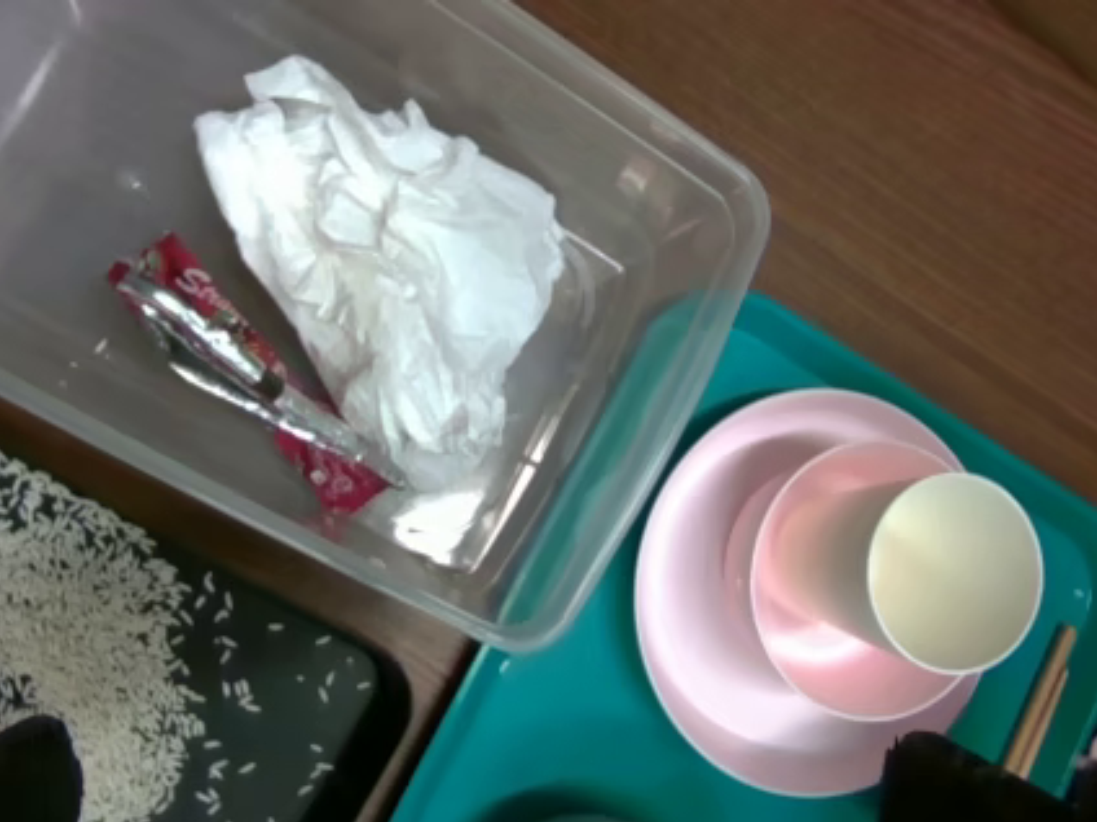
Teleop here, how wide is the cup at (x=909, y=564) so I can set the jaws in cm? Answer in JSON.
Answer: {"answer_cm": 6.9}
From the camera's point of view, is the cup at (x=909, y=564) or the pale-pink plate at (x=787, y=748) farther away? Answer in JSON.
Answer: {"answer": "pale-pink plate"}
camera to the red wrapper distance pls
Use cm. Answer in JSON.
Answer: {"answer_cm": 34.3}
